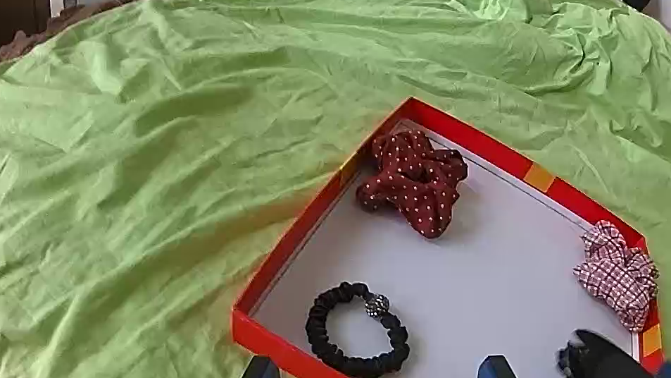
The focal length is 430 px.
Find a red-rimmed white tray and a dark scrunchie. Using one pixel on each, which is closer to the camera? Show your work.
Red-rimmed white tray: at (495, 285), depth: about 29.0 cm
Dark scrunchie: at (366, 368), depth: about 21.8 cm
Depths: 21.8 < 29.0
Answer: dark scrunchie
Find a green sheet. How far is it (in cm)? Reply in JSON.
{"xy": [100, 197], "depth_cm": 22.9}
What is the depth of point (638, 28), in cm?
52.8
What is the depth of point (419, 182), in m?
0.296
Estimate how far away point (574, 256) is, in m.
0.341
